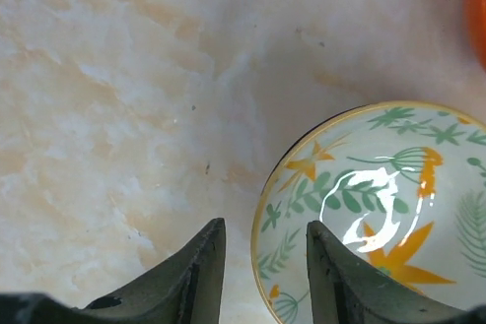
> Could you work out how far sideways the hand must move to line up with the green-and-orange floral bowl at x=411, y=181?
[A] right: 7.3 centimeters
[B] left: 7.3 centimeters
[A]
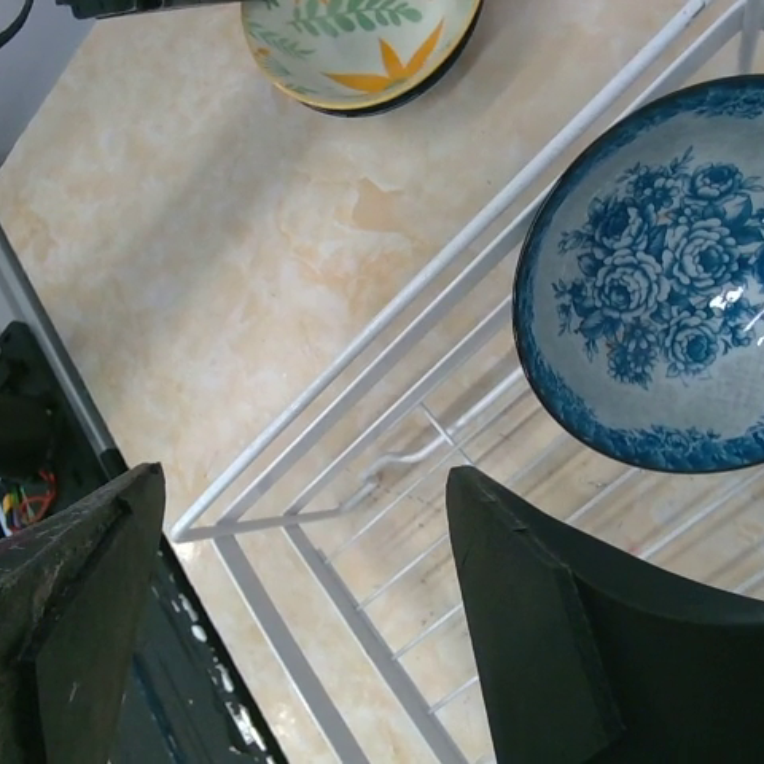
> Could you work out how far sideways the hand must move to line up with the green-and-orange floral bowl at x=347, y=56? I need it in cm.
Right: 1.9 centimeters
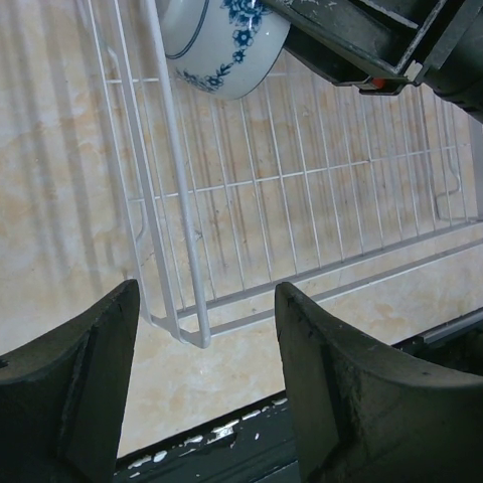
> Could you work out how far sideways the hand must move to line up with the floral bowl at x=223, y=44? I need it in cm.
Right: 0.8 centimeters
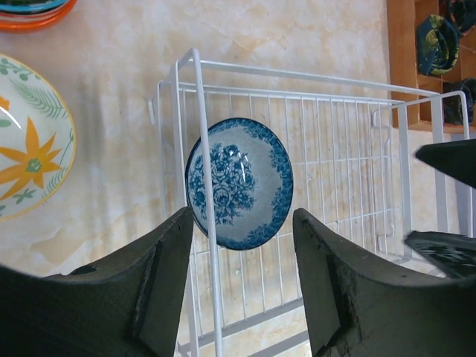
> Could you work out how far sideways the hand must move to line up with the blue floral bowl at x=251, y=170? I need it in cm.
Right: 0.8 centimeters
